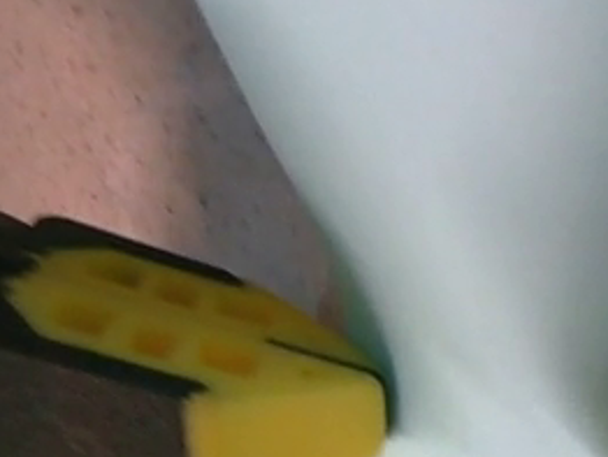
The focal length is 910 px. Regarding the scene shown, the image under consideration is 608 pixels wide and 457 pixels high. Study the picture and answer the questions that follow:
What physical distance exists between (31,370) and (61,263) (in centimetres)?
3.4

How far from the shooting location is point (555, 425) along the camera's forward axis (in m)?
0.124

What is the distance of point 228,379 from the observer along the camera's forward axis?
14.3cm

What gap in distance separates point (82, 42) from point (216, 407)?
0.558ft

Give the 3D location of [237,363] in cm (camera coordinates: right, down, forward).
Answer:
(-1.0, 2.1, 15.0)

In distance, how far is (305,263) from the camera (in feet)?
0.604

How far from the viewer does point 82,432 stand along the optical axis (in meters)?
0.137

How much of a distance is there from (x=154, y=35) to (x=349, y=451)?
123mm

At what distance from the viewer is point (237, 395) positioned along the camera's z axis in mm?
139

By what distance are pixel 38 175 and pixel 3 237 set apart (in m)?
0.172

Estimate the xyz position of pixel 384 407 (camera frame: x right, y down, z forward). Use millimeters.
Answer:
(14, 31, 160)

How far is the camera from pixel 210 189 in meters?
0.216

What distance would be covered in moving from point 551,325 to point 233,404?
0.049 meters

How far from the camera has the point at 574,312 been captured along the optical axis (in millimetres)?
112

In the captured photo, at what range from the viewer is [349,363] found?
0.161 metres

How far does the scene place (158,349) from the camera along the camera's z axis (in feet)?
0.487

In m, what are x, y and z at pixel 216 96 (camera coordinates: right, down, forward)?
(-0.019, -0.030, 0.208)
